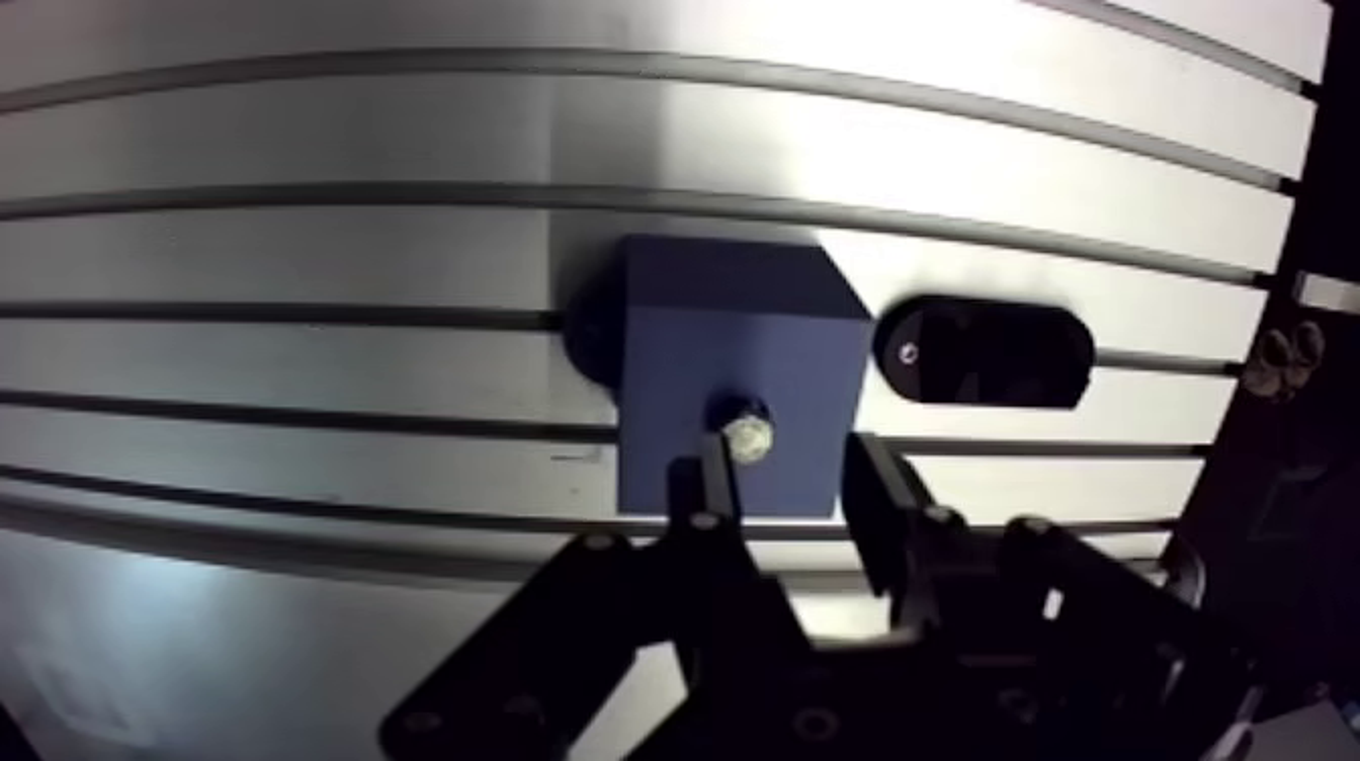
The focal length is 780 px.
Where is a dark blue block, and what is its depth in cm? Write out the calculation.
Position in the image: (747, 318)
Opposite edges: (624, 374), (861, 380)
Span in pixels = √((861 - 624)² + (380 - 374)²) = 237 px
True span ≈ 7.3 cm
Distance = focal length · true span / span in pixels = 780 · 7.3 / 237 = 24.0 cm
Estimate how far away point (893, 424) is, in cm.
32.7
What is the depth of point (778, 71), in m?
0.263
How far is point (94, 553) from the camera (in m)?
0.337
